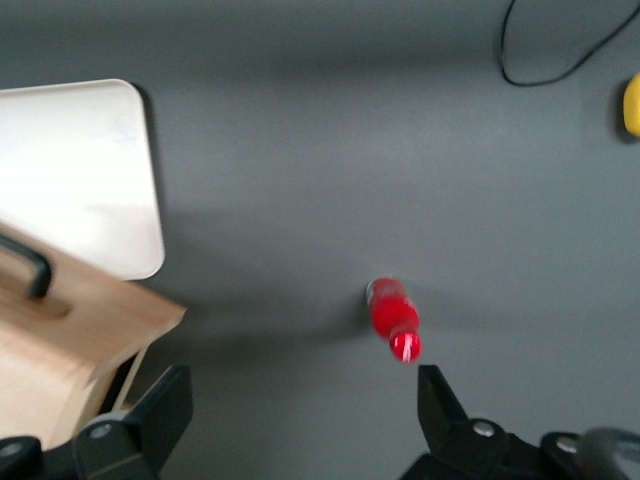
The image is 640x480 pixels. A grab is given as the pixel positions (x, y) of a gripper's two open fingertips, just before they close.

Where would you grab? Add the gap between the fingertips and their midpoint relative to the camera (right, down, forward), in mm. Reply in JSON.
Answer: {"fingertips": [[373, 340], [431, 329]], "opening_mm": 59, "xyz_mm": [77, 94, 384]}

